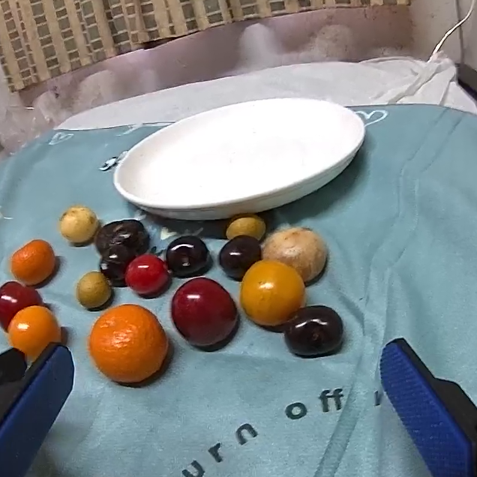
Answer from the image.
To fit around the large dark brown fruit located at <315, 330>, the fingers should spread 3.0 centimetres.
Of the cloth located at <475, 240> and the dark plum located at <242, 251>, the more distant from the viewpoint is the dark plum.
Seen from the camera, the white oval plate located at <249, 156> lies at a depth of 39.3 centimetres.
